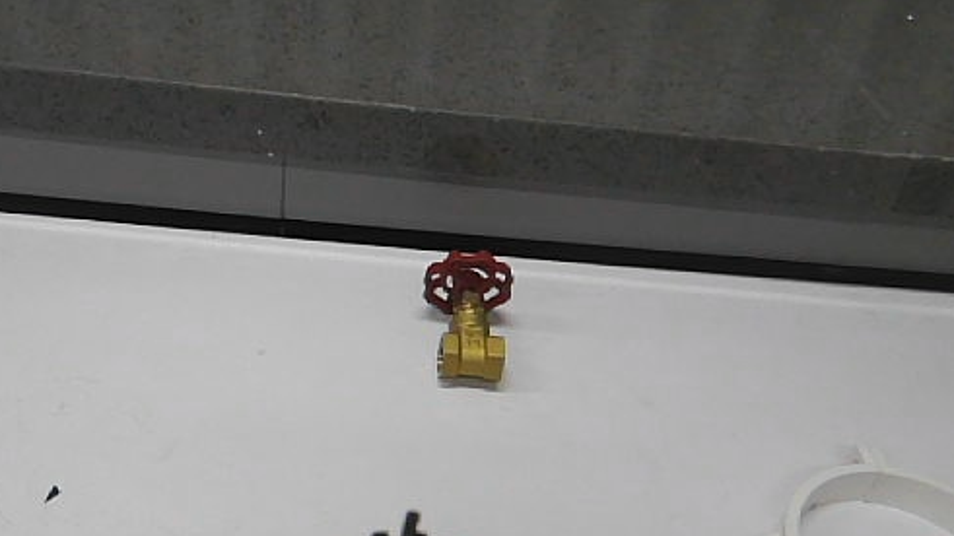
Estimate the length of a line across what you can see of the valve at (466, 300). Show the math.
Actual size ~ 7.1 cm
Edge pixels: (461, 375), (470, 253)
Size in the image = sqrt((470 - 461)**2 + (375 - 253)**2) = 122 px
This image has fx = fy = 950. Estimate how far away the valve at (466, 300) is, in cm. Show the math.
Distance = focal length * actual size / size in the image = 950 * 7.1 / 122 = 55.3 cm
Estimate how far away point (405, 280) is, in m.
0.59
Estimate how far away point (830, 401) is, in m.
0.54
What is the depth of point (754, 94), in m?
0.61
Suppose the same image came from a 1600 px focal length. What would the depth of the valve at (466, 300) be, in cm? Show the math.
Distance = focal length * actual size / size in the image = 1600 * 7.1 / 122 = 93.1 cm
